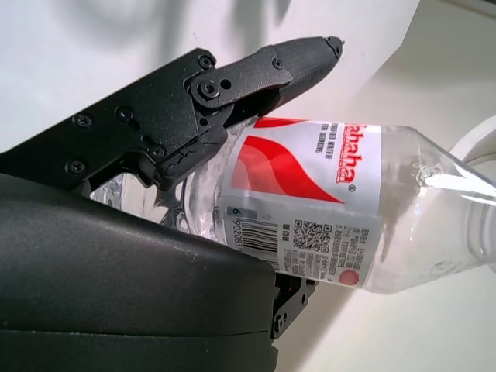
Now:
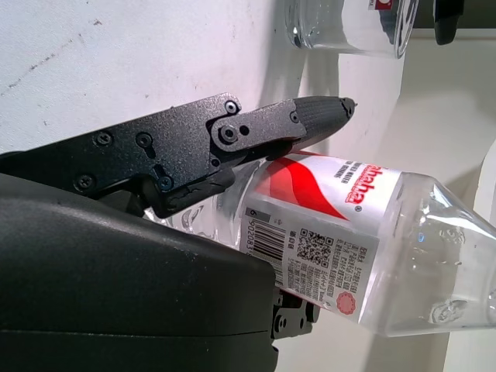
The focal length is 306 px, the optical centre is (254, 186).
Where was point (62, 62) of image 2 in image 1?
out of view
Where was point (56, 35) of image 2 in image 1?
out of view
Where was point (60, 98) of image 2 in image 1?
out of view
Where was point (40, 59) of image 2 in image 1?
out of view
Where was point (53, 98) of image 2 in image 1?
out of view
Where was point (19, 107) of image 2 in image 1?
out of view
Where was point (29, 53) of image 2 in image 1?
out of view
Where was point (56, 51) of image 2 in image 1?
out of view
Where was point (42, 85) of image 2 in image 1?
out of view
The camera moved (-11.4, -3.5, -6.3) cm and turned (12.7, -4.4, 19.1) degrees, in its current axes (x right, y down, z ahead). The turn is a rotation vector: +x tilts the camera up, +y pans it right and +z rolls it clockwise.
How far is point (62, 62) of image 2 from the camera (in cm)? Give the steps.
Match in image 1: out of view, so can't triangulate
Depth by eye ≈ 9.8 cm
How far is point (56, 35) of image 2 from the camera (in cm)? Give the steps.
Match in image 1: out of view, so can't triangulate
Depth by eye ≈ 9.5 cm
